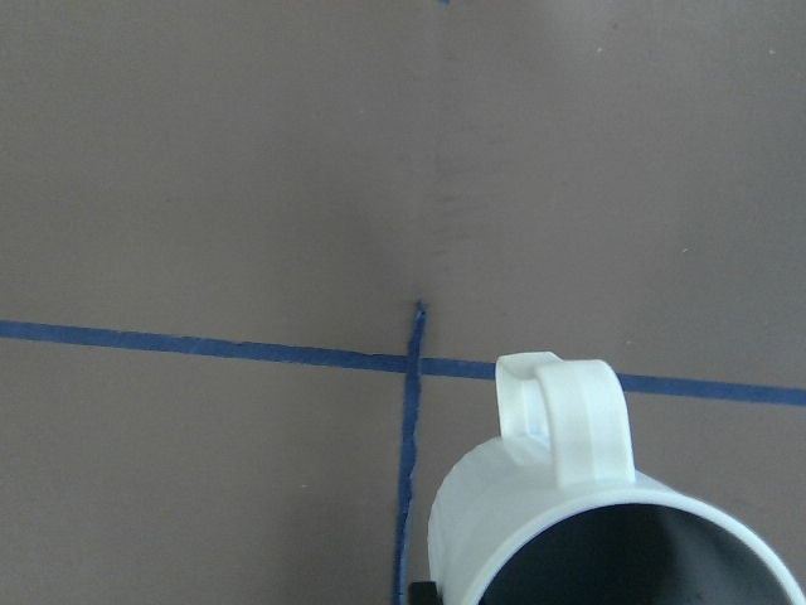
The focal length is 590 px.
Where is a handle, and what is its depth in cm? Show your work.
Pixel: (567, 403)
Opposite edges: (560, 358), (569, 485)
Apparent size = √((569 - 560)² + (485 - 358)²) = 127 px
Actual size ≈ 3.7 cm
Distance from the camera = focal length × actual size / apparent size = 590 × 3.7 / 127 = 17.2 cm
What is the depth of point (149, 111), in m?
0.329
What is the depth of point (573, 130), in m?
0.327
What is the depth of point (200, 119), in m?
0.329
